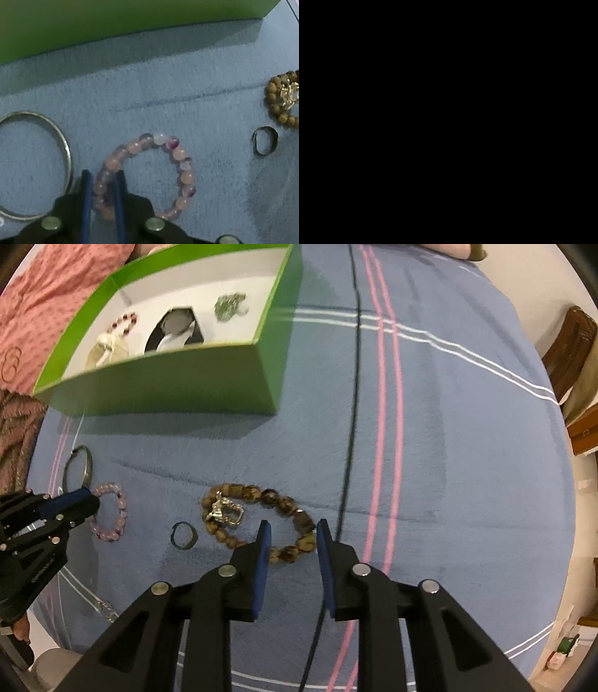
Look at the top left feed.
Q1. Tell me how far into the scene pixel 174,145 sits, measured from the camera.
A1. approx. 141mm

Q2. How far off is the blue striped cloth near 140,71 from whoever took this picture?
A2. approx. 147mm

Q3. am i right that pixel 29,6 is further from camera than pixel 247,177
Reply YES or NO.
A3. NO

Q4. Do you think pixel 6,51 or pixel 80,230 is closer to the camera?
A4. pixel 80,230

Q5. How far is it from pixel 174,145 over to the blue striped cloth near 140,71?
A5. approx. 49mm

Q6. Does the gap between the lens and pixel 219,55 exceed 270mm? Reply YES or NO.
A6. NO

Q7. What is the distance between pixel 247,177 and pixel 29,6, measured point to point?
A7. approx. 158mm

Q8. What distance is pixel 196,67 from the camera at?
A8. approx. 156mm

